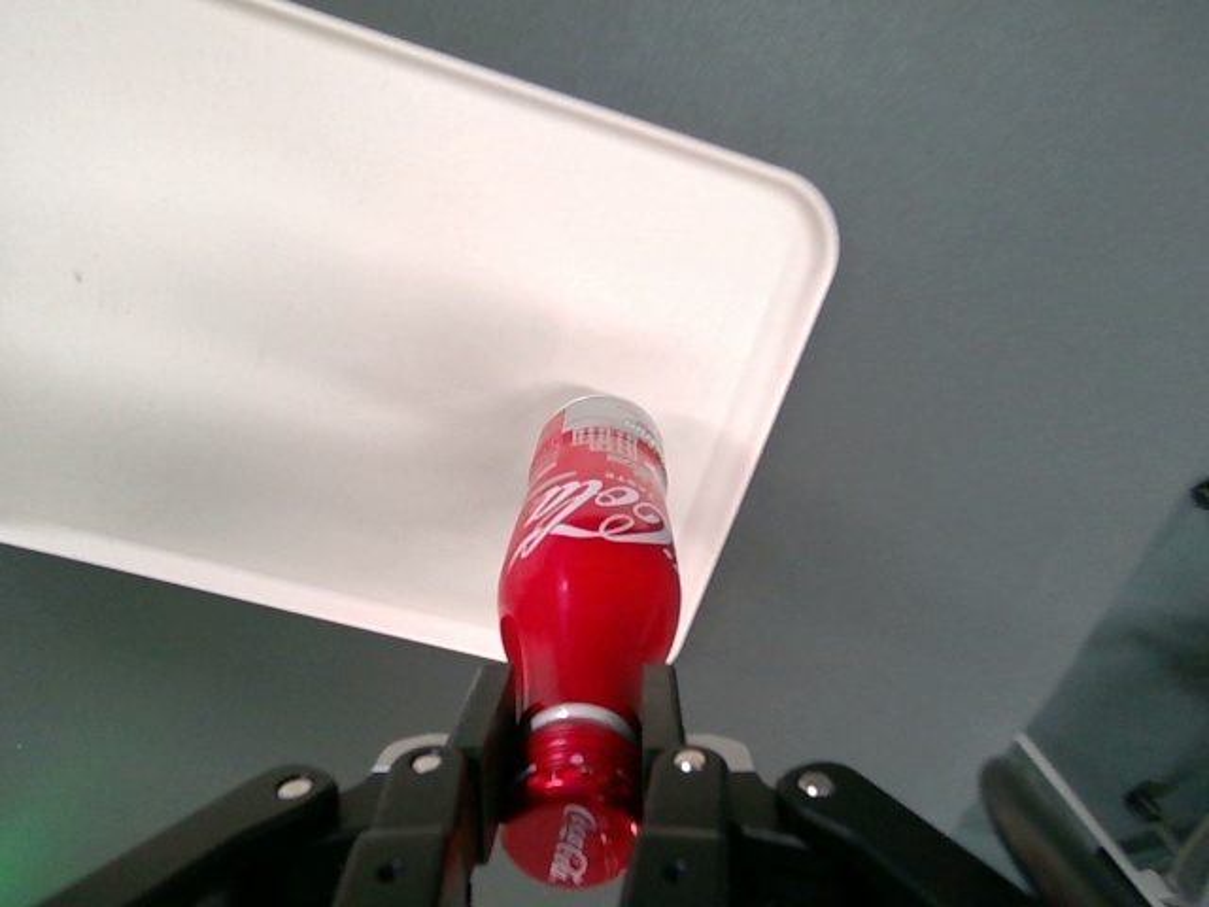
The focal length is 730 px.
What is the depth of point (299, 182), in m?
0.29
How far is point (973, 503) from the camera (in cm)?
35.9
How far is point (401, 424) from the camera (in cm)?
32.8
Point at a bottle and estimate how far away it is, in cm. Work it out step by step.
Position in the image: (590, 581)
Endpoints: (503, 641), (671, 641)
Span in the image = 671 − 503 = 168 px
True span ≈ 4.1 cm
Distance from the camera = focal length × true span / span in the image = 730 × 4.1 / 168 = 17.8 cm
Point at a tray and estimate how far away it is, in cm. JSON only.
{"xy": [316, 256], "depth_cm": 29.9}
